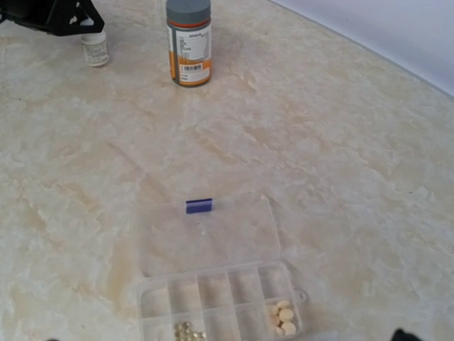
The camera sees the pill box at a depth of 31 cm.
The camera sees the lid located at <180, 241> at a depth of 33 cm.
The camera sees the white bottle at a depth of 44 cm.
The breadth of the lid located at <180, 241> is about 6 cm.
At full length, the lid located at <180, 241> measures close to 13 cm.
